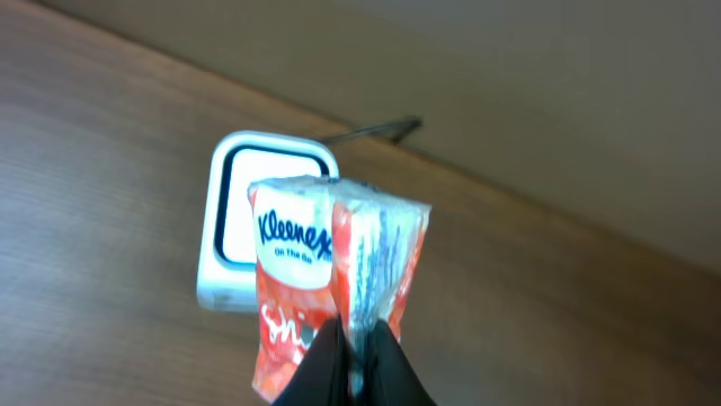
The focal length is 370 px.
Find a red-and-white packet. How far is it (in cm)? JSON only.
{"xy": [339, 231], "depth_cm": 9.0}
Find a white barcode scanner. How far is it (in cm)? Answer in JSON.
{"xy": [256, 156], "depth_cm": 25.0}
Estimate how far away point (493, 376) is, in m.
0.341
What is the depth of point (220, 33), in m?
0.308
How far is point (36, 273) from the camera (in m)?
0.263
